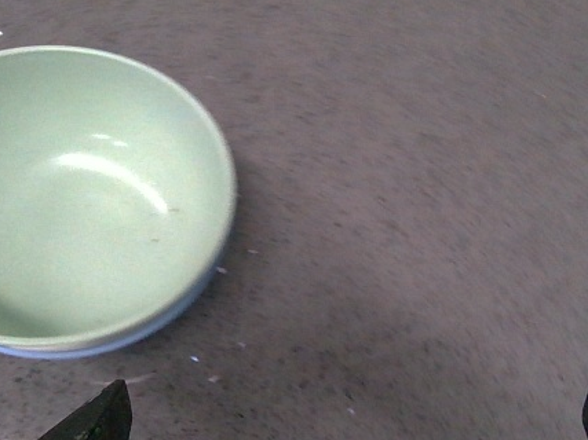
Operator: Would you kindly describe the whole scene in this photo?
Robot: A glossy bowl with a pale green inside and a bluish outer side sits at the left on a brownish-grey, speckled surface. Most of the surface to its right is bare, apart from small light specks. Dark tips, likely parts of the gripper, show at the lower left and right edges.
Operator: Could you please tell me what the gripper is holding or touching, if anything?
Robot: Nothing
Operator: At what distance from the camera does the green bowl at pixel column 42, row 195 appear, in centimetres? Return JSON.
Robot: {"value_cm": 26.7}
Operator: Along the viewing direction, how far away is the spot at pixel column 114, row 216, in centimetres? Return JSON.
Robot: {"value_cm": 27.4}
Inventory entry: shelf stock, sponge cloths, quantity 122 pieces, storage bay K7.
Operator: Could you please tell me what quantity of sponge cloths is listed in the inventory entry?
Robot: The entry lists 122 pieces.
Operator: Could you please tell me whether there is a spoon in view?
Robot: No, there isn't.
